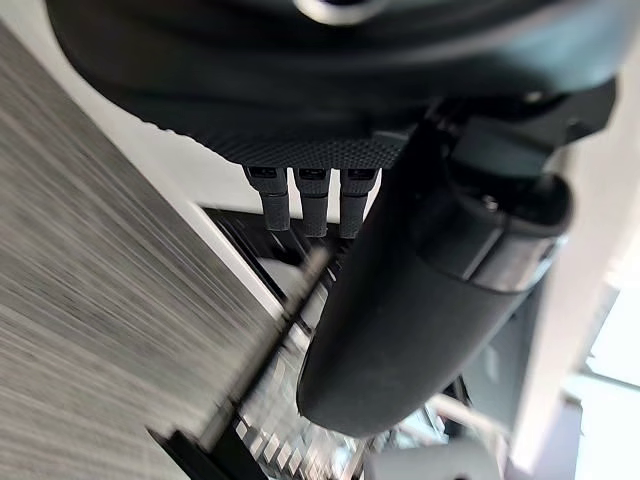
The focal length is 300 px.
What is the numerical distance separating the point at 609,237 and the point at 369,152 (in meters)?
0.208

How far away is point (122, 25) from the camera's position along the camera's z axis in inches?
1.63

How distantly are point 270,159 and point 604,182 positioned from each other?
198 millimetres

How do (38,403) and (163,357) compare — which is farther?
(163,357)

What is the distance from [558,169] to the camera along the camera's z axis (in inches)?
7.18

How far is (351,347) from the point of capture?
0.067m

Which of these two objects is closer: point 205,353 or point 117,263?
point 117,263

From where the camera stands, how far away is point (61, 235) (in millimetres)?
543

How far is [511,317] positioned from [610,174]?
0.578 feet

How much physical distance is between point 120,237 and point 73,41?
27.76 inches

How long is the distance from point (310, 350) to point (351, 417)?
0.067 ft

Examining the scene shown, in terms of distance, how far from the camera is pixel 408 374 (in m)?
0.066

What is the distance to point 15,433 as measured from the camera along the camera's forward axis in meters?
0.529

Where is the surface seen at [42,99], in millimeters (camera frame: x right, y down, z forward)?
(-490, -262, 491)

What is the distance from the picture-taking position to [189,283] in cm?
77.4

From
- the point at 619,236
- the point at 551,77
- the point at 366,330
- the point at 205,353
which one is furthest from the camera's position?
the point at 205,353

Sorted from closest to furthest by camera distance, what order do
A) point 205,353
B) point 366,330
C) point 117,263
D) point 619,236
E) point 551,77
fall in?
point 551,77
point 366,330
point 619,236
point 117,263
point 205,353

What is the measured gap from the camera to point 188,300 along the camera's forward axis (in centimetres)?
78.1

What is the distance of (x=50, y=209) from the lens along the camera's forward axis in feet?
1.720

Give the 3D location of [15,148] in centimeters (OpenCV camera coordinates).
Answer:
(-51.9, -17.4, 47.4)

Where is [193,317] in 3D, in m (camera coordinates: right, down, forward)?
(-0.378, 0.169, 0.805)

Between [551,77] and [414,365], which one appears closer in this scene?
[551,77]
